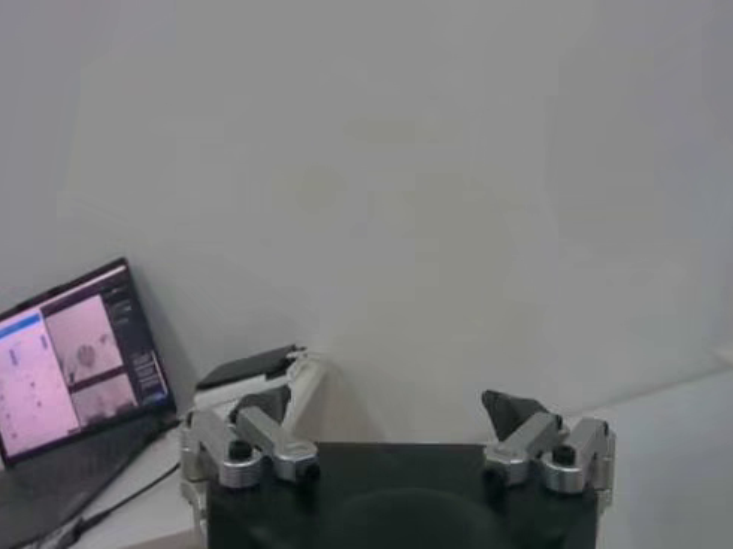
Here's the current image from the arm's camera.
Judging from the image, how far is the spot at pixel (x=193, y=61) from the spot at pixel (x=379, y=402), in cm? 55.8
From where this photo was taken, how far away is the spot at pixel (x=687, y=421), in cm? 57.8
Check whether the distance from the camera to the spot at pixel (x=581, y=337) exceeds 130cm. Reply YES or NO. NO
